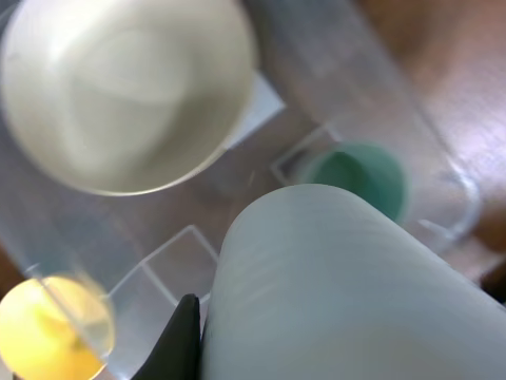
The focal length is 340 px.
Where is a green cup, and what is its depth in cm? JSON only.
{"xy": [358, 168], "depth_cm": 29.7}
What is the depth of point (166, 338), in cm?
6.8
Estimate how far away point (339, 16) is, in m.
0.335
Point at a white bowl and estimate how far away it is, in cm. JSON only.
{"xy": [127, 72], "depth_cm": 31.9}
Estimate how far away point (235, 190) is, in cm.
36.0
